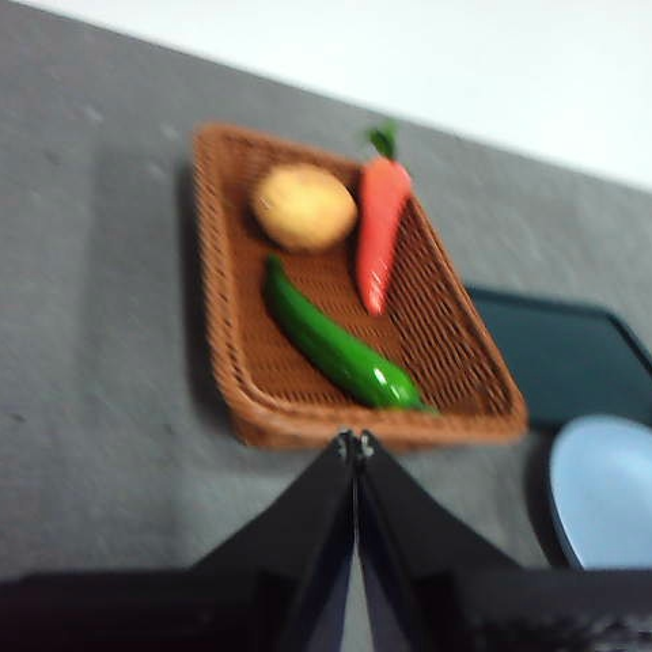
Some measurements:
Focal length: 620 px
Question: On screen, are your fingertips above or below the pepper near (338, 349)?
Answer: Below

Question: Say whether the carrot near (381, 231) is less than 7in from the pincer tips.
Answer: No

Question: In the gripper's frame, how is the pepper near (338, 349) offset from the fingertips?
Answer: 0.4in to the left, 3.0in down and 9.7in forward

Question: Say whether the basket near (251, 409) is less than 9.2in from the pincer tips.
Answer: Yes

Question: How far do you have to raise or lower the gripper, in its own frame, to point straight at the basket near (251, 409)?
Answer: 2.6in down

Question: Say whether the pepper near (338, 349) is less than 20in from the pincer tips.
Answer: Yes

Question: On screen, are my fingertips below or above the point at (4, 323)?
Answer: Below

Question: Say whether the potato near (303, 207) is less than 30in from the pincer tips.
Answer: Yes

